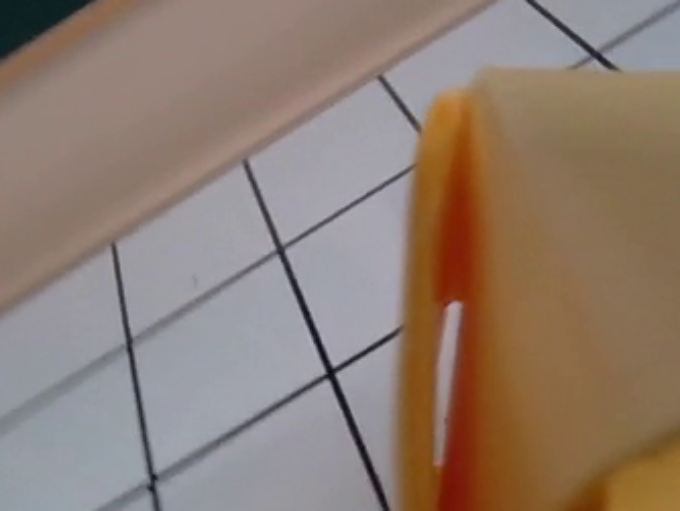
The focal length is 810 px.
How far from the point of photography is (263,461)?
1.169 feet

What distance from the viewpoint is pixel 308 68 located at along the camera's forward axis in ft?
1.762

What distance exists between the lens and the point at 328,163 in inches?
18.91

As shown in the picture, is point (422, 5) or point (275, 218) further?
point (422, 5)

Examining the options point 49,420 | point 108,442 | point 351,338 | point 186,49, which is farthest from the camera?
point 186,49

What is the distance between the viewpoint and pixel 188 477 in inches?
14.63

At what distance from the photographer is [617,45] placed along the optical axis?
428 millimetres

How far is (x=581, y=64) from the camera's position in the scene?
0.432 metres

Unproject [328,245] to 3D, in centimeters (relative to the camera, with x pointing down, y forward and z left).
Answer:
(-0.5, 43.2, 0.5)

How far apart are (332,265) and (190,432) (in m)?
0.110

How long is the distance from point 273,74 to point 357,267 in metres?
0.180

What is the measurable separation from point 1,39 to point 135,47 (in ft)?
0.235

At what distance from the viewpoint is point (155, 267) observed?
495 mm

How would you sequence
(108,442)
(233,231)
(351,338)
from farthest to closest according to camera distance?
(233,231)
(108,442)
(351,338)

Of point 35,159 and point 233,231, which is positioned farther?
point 35,159

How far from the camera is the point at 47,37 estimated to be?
494 mm

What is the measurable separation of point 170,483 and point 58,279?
0.211 meters

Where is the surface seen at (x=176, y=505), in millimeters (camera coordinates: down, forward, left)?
(113, 364, 74)

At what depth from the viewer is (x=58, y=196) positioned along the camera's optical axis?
54.6cm

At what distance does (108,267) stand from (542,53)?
0.950ft

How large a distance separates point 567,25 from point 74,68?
0.944ft

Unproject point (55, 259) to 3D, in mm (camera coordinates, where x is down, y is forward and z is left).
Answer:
(4, 553, 185)

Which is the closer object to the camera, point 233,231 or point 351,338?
point 351,338
